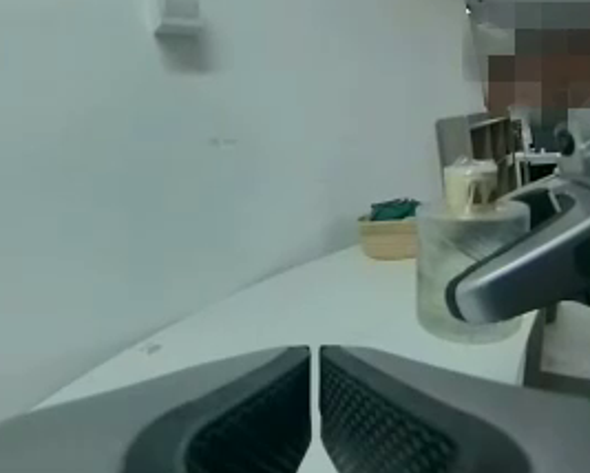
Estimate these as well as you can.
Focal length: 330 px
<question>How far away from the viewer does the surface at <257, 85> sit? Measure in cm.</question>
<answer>The depth is 70.1 cm.</answer>
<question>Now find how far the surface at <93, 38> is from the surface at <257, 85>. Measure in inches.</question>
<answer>I get 14.1 in.</answer>
